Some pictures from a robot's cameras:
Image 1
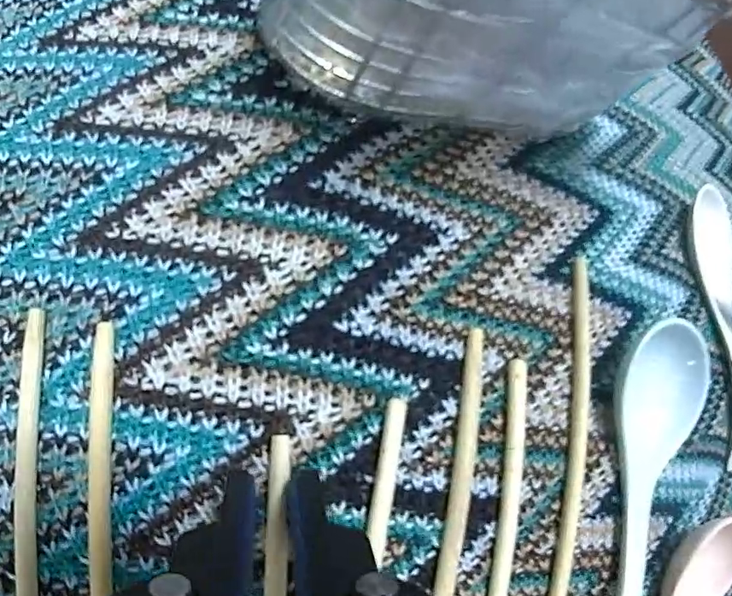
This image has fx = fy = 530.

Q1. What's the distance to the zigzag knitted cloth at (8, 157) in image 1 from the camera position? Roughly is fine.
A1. 12 centimeters

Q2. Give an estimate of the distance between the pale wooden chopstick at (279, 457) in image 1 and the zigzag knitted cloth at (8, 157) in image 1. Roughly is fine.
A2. 11 centimeters

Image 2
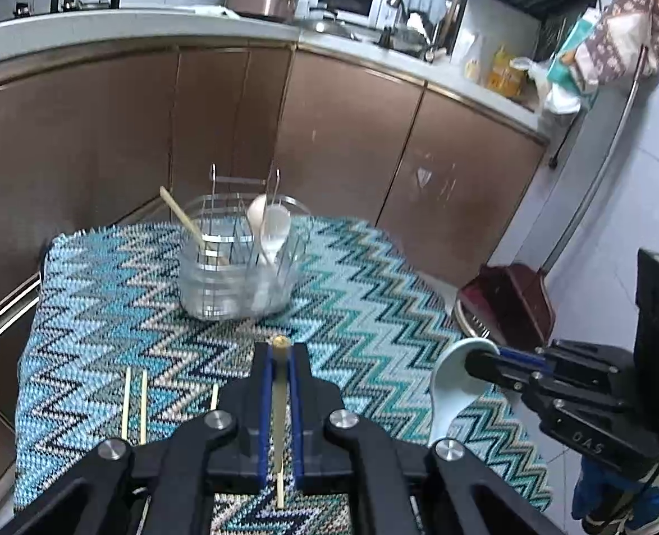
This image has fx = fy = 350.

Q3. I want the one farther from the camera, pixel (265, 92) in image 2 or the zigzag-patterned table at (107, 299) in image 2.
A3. pixel (265, 92) in image 2

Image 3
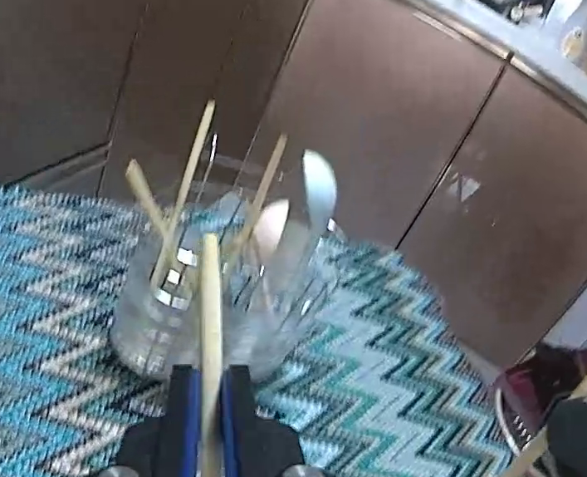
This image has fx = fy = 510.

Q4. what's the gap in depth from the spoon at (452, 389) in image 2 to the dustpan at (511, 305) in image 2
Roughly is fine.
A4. 63 centimeters

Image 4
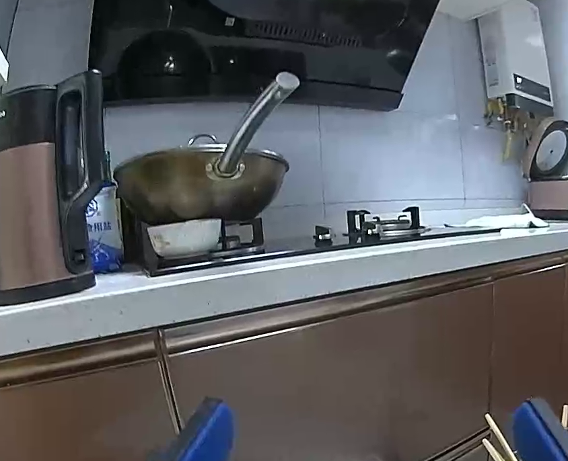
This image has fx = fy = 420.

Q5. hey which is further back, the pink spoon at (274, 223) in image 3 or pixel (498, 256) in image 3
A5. pixel (498, 256) in image 3

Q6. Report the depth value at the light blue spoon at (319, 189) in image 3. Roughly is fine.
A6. 34 centimeters

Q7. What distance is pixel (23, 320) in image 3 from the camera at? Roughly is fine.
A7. 35 centimeters

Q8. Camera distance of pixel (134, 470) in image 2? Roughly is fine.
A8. 6 centimeters

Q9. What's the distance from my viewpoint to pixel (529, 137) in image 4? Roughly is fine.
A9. 148 centimeters

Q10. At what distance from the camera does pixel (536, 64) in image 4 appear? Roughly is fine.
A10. 140 centimeters

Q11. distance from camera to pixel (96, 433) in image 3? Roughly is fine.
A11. 31 centimeters

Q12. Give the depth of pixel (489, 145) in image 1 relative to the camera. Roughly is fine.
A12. 18 centimeters

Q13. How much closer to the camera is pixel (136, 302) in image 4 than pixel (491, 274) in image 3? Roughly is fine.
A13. 74 centimeters

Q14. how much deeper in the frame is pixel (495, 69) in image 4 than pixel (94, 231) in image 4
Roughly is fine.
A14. 70 centimeters

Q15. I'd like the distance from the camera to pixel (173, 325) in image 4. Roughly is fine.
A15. 45 centimeters

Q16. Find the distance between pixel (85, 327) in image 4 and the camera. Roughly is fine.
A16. 40 centimeters

